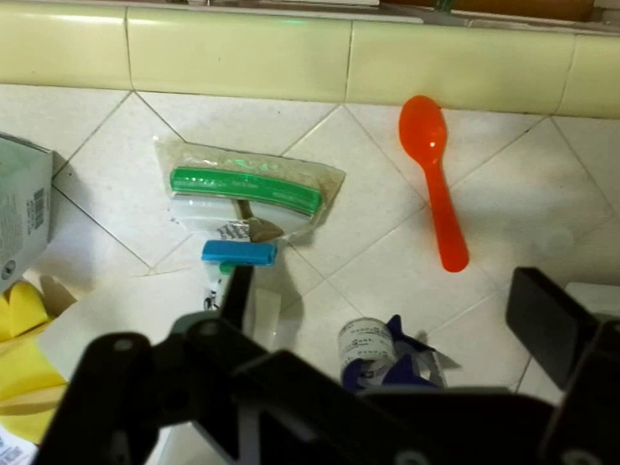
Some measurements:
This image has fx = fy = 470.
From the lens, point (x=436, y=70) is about 0.338 m away.
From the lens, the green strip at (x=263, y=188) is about 0.338 m away.
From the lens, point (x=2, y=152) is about 0.328 m away.
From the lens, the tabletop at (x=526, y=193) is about 0.386 m away.
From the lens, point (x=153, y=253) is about 0.408 m away.
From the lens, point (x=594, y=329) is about 0.125 m away.
